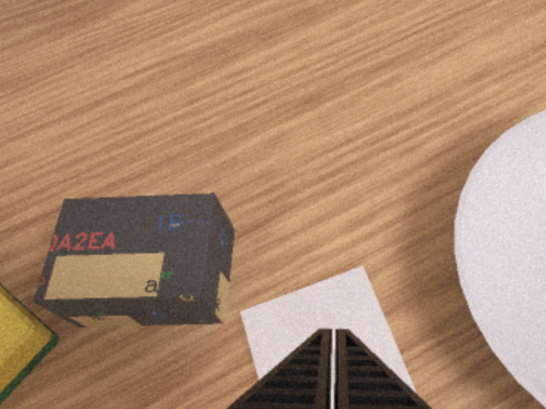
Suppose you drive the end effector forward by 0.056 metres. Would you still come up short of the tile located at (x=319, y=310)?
yes

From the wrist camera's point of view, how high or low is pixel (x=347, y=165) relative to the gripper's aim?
up: 0.014 metres

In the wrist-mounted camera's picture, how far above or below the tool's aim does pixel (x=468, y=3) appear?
up: 0.112 metres

